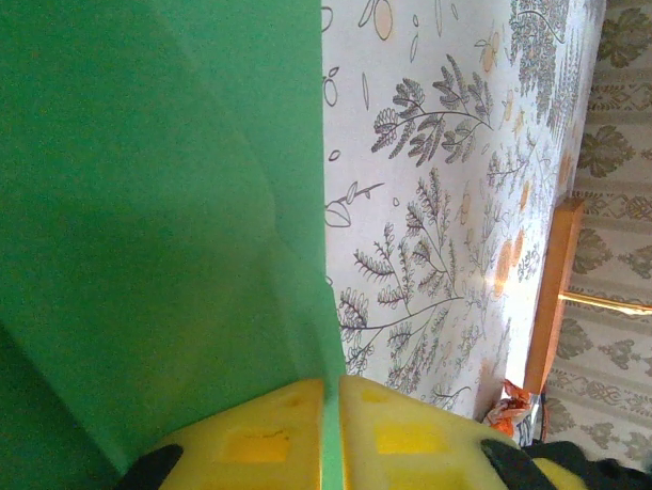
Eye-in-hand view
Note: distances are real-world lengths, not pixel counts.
Q: How far do you reckon the spot at pixel <480, 266> is from the spot at pixel <303, 14>? Tell me briefly.
A: Roughly 176 mm.
Q: how far is it the spot at pixel <94, 410> to the spot at pixel <413, 391>
Answer in a sentence.
A: I get 135 mm.
Q: Estimate depth: the spot at pixel <301, 103>. Tell me briefly.
A: 81 mm from the camera.
Q: Guess how far the spot at pixel <303, 14> is from the lens. Answer in a sentence.
A: I'd say 77 mm.
Q: What's the z-distance of the spot at pixel <160, 122> from the camera? Answer in a sentence.
A: It's about 57 mm away.
Q: 33 mm: is the spot at pixel <343, 390> farther than that from the camera?
A: yes
Q: Which one is deeper in the image, the spot at pixel <94, 410> or the spot at pixel <480, 266>? Answer in a sentence.
A: The more distant is the spot at pixel <480, 266>.
Q: camera to the spot at pixel <413, 391> distance pls
Tell me briefly.
A: Roughly 169 mm.
